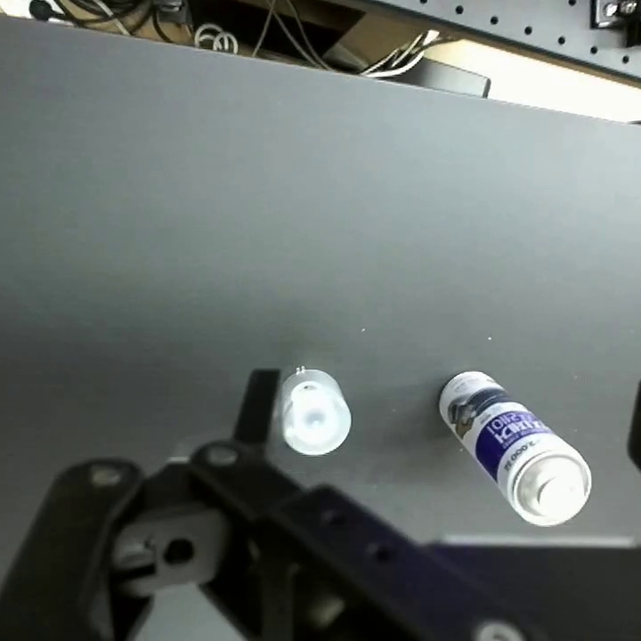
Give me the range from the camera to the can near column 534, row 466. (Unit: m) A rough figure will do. 0.46 metres.
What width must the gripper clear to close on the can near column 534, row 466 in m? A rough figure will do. 0.06 metres.
